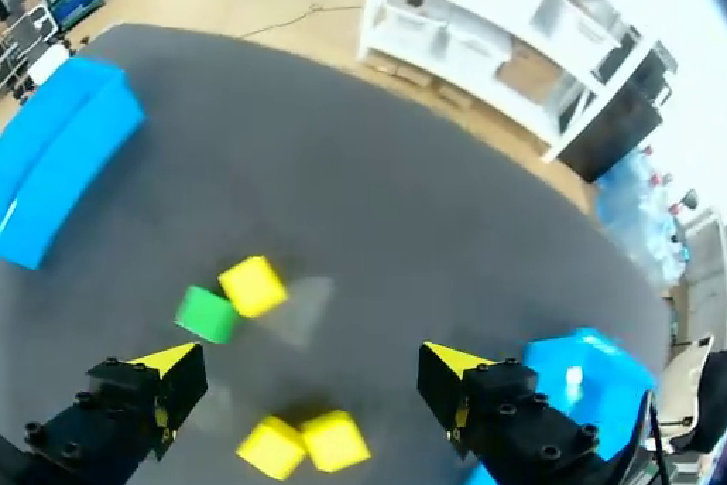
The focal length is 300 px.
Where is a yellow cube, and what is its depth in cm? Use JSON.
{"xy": [254, 287], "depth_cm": 18.7}
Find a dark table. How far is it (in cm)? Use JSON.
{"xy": [425, 238], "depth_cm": 23.1}
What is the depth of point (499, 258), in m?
0.227
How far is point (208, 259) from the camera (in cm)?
22.2
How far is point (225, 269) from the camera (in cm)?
22.0
